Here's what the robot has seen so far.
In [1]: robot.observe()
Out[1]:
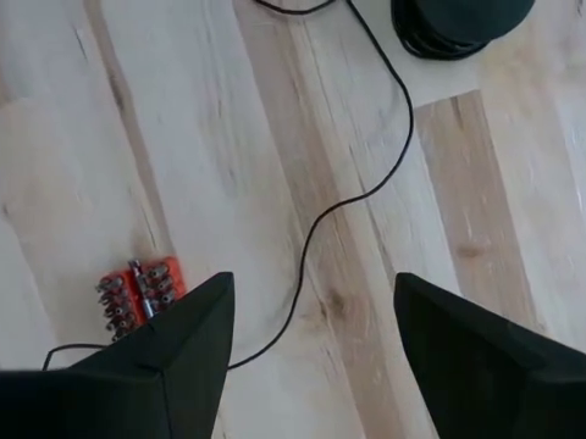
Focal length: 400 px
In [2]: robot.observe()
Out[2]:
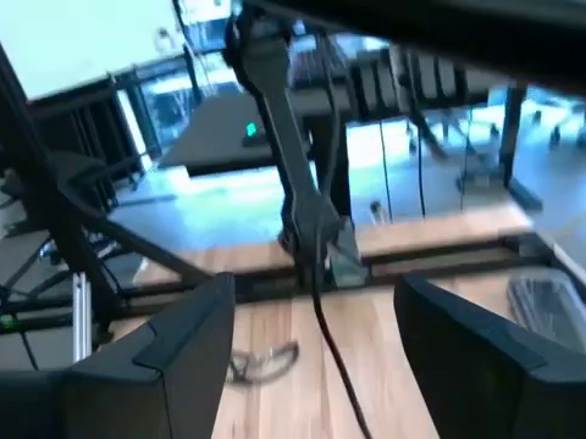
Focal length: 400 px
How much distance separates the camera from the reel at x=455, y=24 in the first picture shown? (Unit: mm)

Roughly 213mm from the viewpoint.

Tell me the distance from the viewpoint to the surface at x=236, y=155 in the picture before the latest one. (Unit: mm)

It's 248mm away.

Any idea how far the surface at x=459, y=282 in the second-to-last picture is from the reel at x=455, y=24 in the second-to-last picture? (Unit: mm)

roughly 155mm

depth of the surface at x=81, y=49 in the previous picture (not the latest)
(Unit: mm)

Estimated at 239mm.

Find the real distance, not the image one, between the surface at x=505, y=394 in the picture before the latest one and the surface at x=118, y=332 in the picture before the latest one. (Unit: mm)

That's roughly 245mm.

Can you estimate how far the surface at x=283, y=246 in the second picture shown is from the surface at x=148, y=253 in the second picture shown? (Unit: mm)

About 216mm apart.

